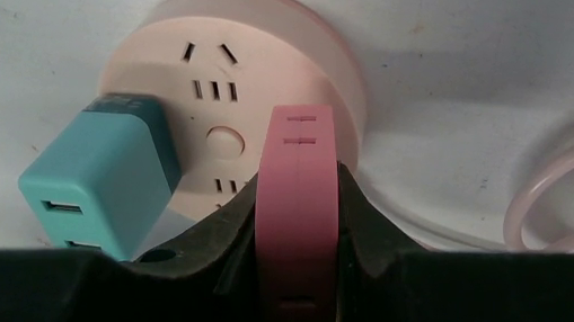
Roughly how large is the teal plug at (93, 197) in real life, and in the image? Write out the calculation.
Real span: about 5.1 cm
Edges: (52, 240), (166, 122)
Span in pixels = sqrt((166 - 52)^2 + (240 - 122)^2) = 164 px
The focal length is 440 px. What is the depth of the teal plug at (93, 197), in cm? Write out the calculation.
Distance from the camera = focal length * real span / span in pixels = 440 * 5.1 / 164 = 13.7 cm
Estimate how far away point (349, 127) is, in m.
0.155
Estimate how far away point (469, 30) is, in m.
0.154
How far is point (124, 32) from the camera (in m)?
0.177
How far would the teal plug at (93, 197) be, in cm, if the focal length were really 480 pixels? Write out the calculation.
Distance from the camera = focal length * real span / span in pixels = 480 * 5.1 / 164 = 14.9 cm
